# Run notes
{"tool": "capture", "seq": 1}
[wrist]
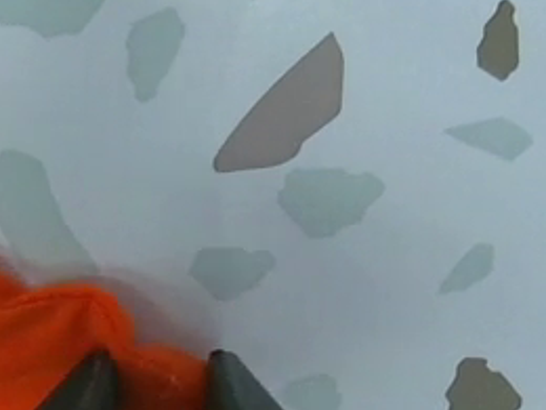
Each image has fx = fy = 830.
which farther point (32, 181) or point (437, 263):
Point (437, 263).
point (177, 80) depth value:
13.1 cm.
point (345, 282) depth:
15.2 cm.
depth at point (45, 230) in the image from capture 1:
13.5 cm.
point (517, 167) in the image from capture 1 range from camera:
15.1 cm.
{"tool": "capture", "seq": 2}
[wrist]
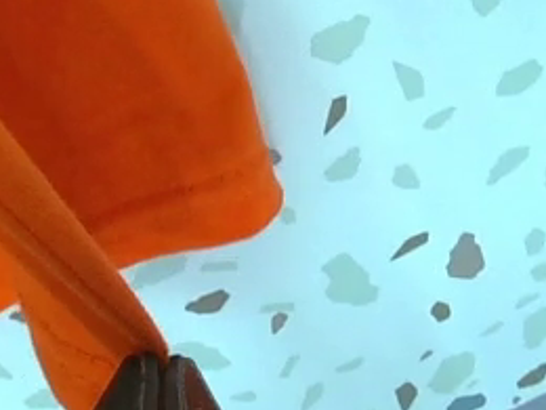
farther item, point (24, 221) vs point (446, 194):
Point (446, 194).
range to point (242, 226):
20.2 cm.
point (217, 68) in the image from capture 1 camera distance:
13.2 cm.
